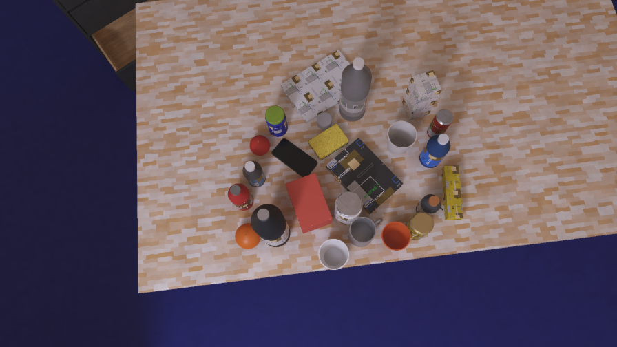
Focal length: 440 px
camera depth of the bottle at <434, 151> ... 1.32 m
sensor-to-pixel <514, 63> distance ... 1.54 m
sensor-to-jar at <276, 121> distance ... 1.38 m
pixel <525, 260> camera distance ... 2.04 m
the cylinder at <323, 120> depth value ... 1.47 m
